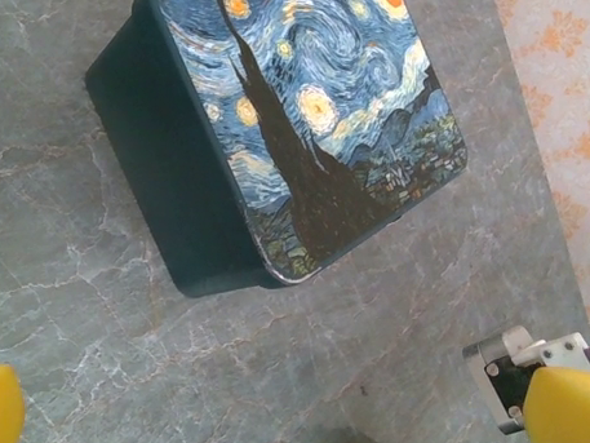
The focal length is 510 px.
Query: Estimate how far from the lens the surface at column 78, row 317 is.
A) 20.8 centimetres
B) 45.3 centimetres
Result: A)
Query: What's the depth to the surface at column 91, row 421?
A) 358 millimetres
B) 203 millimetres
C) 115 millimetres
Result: B)
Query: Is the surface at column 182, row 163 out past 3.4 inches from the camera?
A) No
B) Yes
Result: B)
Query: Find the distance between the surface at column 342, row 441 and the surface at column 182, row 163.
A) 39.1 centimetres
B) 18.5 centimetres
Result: B)
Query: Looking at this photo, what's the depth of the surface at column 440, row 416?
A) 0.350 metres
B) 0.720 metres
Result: A)
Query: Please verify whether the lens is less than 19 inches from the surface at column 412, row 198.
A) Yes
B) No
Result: A)
